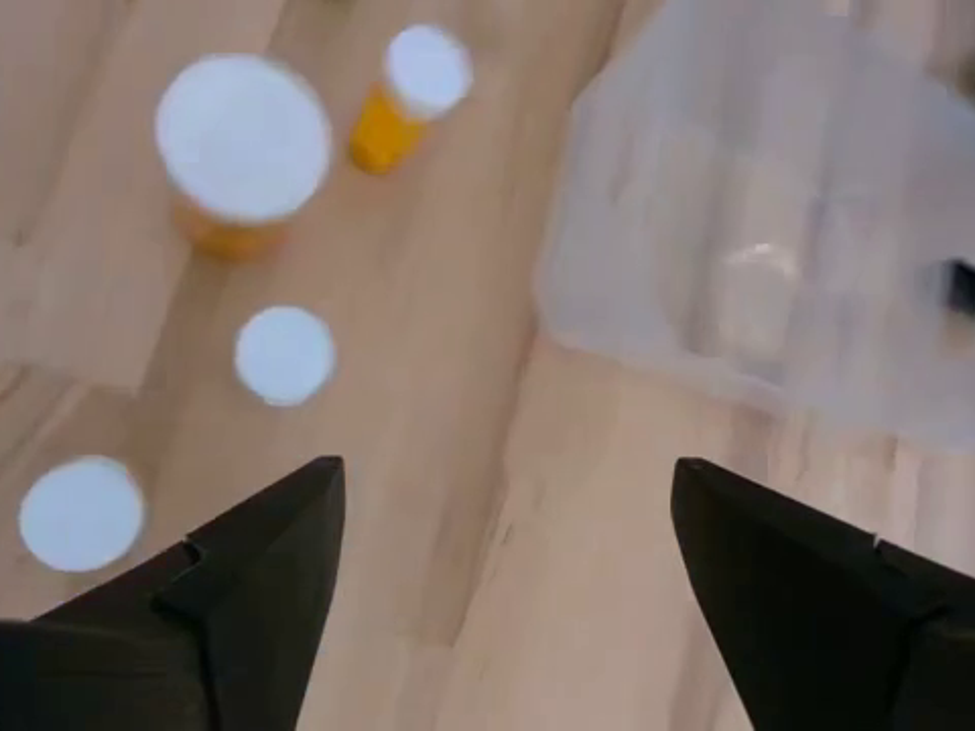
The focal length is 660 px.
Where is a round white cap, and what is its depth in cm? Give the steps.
Location: (82, 506)
Endpoints: (57, 467), (105, 563)
Apparent size = √((105 − 57)² + (563 − 467)²) = 107 px
True size ≈ 2.6 cm
Distance = focal length × true size ÷ apparent size = 660 × 2.6 ÷ 107 = 16.0 cm
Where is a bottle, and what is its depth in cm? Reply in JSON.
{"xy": [425, 82], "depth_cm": 19.9}
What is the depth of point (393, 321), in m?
0.253
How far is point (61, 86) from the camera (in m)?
0.215
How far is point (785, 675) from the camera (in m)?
0.077
